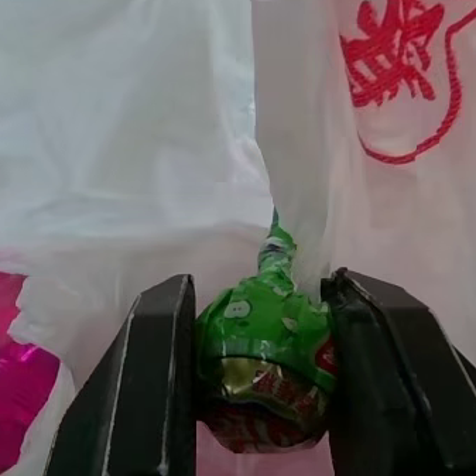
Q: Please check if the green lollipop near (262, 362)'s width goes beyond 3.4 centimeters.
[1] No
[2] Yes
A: 1
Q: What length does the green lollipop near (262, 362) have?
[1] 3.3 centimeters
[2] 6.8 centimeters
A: 1
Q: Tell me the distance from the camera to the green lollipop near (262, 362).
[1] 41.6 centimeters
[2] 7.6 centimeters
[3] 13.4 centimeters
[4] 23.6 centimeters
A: 2
